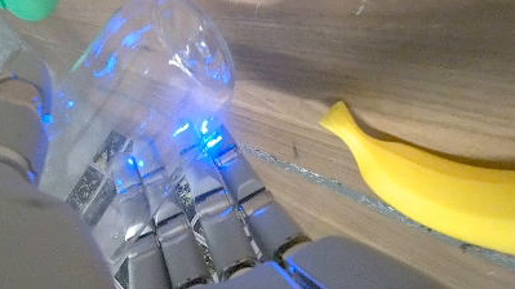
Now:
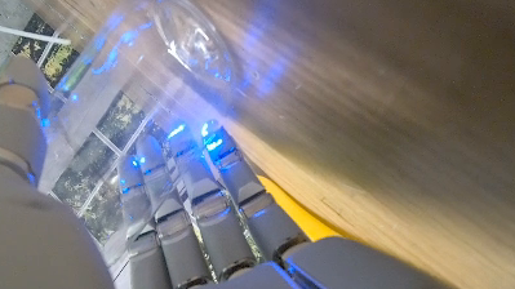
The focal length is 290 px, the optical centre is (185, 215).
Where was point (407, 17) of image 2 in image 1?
out of view
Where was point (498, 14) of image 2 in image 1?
out of view
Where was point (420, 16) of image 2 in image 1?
out of view
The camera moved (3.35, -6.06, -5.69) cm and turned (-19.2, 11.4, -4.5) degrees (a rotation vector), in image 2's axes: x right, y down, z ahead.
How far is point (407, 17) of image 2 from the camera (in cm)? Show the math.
Match in image 1: out of view, so can't triangulate
Depth by eye ≈ 5.3 cm
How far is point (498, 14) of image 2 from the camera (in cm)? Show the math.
Match in image 1: out of view, so can't triangulate
Depth by eye ≈ 4.3 cm
